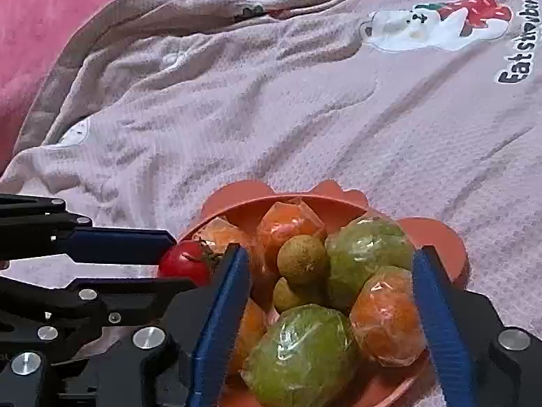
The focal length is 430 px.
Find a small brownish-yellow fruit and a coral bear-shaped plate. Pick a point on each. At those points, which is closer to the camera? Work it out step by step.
Small brownish-yellow fruit: at (301, 259), depth ≈ 19.3 cm
Coral bear-shaped plate: at (379, 394), depth ≈ 15.9 cm
Comparison: 15.9 < 19.3
Answer: coral bear-shaped plate
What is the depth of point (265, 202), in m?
0.25
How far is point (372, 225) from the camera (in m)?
0.20
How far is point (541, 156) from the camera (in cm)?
24.3
